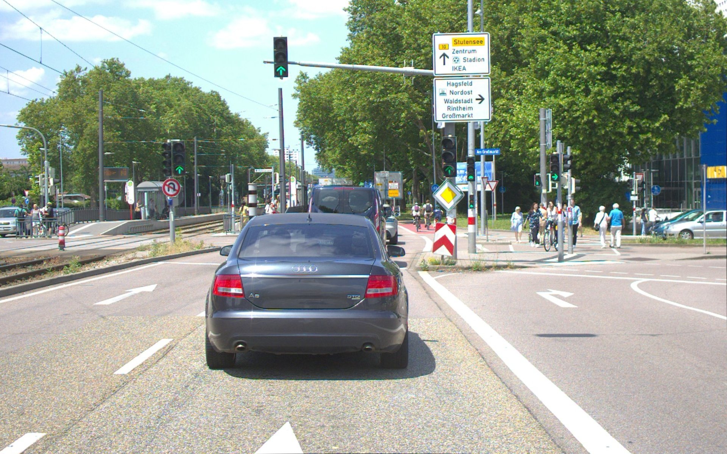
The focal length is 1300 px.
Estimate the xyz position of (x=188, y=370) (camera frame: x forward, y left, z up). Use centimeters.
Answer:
(1186, 158, -135)

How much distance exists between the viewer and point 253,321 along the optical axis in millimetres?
10715

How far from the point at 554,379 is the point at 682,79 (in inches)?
2618

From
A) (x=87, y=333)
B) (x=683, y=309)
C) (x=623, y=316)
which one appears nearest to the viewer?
(x=87, y=333)

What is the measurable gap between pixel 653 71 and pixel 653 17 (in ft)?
12.1

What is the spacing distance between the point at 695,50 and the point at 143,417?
69.6 m

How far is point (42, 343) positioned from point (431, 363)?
4346 mm

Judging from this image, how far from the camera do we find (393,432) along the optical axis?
8.61 meters

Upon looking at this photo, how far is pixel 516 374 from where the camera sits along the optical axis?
1161 centimetres

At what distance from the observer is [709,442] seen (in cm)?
841

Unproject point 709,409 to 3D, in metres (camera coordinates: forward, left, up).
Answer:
(9.66, -2.59, -1.39)

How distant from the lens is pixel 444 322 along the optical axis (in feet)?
54.7

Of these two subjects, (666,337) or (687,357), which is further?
(666,337)

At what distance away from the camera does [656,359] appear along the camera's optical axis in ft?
42.1

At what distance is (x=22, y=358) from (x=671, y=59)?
66.3 metres

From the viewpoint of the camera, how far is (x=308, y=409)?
959cm

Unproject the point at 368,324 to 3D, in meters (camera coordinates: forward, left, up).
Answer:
(10.68, -0.06, -0.84)

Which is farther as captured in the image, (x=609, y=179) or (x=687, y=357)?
(x=609, y=179)

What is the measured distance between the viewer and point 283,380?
11181 millimetres

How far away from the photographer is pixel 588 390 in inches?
420

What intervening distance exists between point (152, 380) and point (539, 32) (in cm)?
6886

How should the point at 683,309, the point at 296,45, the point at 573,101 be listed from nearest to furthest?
the point at 683,309 < the point at 296,45 < the point at 573,101
